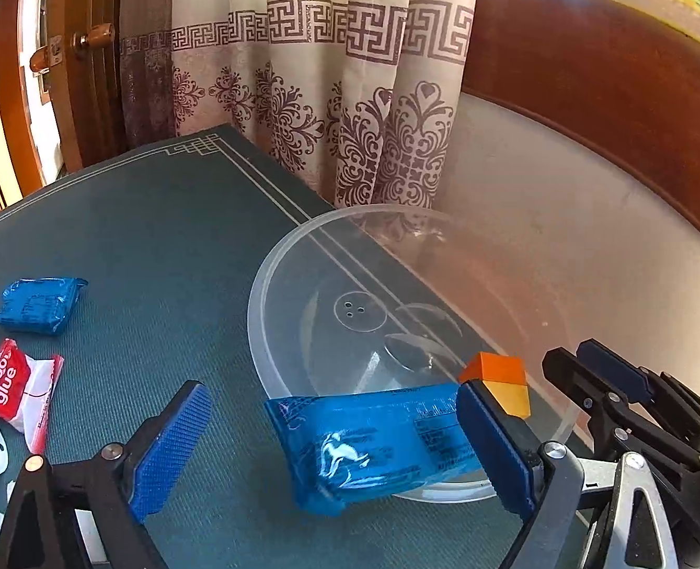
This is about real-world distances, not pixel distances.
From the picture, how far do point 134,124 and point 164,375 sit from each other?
0.799 metres

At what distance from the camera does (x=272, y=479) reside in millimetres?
139

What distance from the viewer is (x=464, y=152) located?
0.837 feet

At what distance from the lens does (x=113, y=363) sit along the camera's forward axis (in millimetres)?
164

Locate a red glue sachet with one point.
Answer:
[11, 384]

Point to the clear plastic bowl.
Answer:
(260, 291)

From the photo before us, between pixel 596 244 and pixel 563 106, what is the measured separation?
0.103m

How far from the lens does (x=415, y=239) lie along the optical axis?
0.276 meters

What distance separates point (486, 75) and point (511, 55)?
29 millimetres

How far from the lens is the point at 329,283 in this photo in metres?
0.239

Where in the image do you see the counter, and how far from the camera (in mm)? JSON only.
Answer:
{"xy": [150, 217], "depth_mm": 270}

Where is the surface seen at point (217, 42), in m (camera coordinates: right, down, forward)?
(-0.236, -0.449, 0.431)

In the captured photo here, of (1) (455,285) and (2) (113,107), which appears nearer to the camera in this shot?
(1) (455,285)

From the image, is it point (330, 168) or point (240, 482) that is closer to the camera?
point (240, 482)

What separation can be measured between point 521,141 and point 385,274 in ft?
0.514

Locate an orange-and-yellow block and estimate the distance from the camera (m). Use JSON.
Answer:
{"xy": [495, 374], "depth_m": 0.162}

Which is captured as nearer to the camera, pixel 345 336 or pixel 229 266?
pixel 345 336

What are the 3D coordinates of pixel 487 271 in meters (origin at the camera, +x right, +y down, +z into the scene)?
(0.117, -0.011, 0.257)

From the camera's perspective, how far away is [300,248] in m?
0.224

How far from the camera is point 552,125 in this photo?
176 mm

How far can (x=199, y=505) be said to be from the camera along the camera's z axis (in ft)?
0.394
